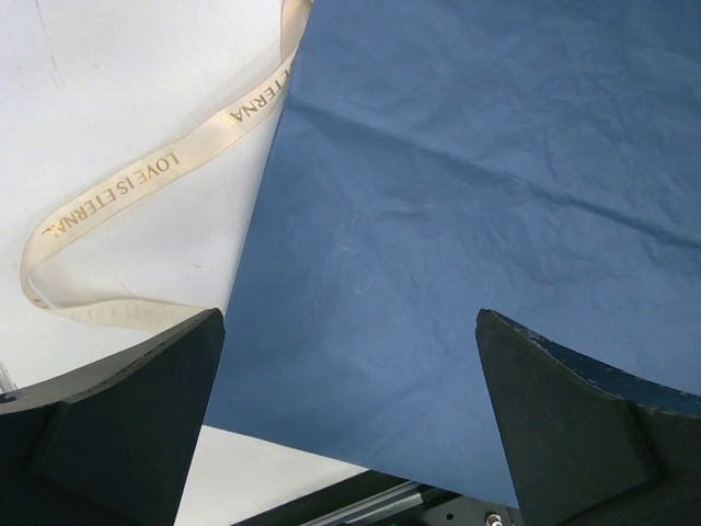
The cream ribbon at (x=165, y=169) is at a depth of 33 centimeters.
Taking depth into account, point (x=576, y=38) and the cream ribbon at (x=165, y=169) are 33 centimeters apart.
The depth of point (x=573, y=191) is 34 centimeters.
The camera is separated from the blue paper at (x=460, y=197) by 34 centimeters.
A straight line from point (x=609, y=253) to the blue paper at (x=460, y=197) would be 14 centimeters long.
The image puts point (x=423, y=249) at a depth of 34 centimeters.
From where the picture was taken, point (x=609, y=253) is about 35 centimeters away.
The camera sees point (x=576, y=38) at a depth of 32 centimeters.
